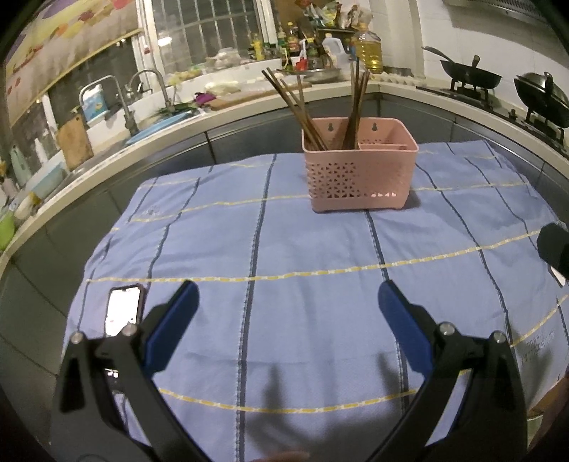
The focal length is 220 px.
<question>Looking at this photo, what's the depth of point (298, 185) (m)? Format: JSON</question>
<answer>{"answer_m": 0.401}</answer>
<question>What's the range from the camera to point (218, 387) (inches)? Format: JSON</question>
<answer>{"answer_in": 6.7}</answer>
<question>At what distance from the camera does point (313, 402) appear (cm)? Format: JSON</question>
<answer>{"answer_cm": 15.6}</answer>
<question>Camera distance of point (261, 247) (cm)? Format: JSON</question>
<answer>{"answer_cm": 29.9}</answer>
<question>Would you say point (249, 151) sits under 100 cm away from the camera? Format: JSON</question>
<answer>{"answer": true}</answer>
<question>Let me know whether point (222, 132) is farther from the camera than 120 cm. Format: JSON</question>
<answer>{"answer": false}</answer>
